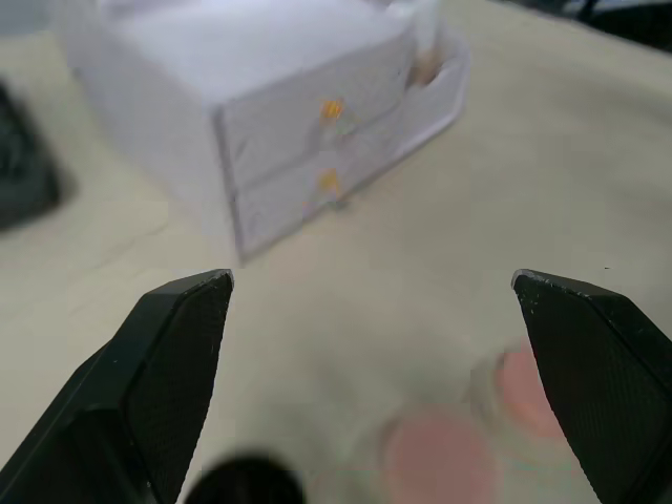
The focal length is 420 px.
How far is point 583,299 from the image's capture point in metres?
0.075

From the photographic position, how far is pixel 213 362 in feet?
0.286

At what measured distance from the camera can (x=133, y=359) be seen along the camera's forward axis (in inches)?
2.37

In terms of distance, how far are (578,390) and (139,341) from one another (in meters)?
0.078

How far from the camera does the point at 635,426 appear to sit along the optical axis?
62mm

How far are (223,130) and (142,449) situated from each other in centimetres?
18.5

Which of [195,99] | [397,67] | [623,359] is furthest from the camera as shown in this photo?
[397,67]

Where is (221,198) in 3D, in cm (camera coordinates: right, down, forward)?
(-7.0, -3.1, 25.0)

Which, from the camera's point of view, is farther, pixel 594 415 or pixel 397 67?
pixel 397 67

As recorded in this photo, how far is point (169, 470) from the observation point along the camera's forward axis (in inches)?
2.60

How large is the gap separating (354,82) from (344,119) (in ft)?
0.078

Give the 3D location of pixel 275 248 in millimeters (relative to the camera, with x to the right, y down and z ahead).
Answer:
(-48, -1, 322)

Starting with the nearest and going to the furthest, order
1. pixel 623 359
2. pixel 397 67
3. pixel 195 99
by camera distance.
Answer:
pixel 623 359 → pixel 195 99 → pixel 397 67

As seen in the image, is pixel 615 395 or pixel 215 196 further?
pixel 215 196

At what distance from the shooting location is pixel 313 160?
0.904ft

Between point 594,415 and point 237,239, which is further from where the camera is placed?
point 237,239

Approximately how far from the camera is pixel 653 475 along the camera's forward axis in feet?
0.194

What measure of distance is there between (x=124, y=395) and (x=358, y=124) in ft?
0.858

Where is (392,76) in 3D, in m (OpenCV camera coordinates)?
(0.039, -0.124, 0.292)

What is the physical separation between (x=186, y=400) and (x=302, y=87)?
205mm

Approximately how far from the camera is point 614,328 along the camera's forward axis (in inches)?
2.66

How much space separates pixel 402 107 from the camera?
33.0 cm
